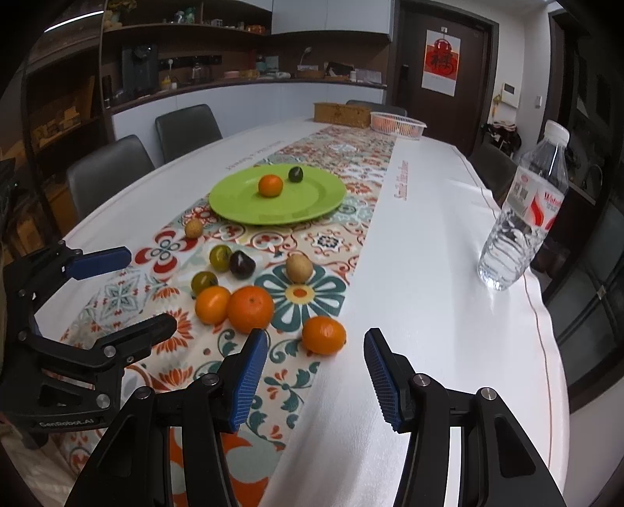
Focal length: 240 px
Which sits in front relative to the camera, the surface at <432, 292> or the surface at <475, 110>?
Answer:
The surface at <432, 292>.
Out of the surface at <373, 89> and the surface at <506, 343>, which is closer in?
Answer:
The surface at <506, 343>.
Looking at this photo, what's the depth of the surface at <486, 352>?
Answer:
18.7cm.
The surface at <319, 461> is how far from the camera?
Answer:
12.6cm.
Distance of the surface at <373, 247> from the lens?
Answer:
29.6cm.
